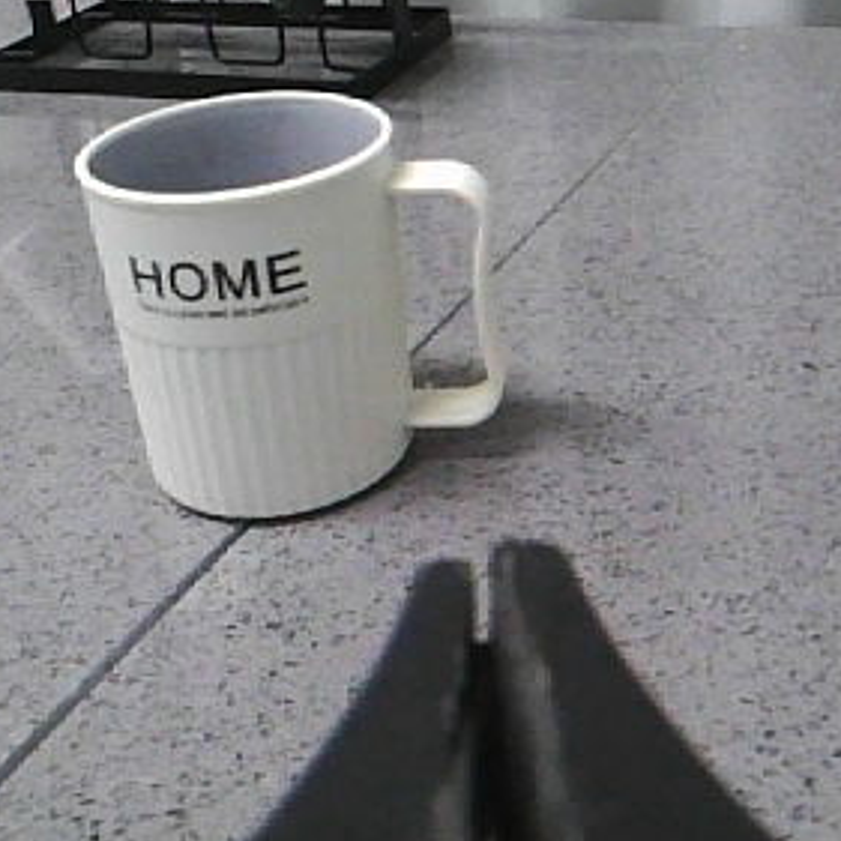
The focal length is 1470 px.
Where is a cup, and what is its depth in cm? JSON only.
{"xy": [237, 208], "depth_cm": 35.4}
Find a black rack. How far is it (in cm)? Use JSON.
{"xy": [160, 46], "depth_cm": 80.3}
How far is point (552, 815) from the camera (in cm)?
7.8
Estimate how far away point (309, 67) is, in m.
0.743
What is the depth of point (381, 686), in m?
0.091
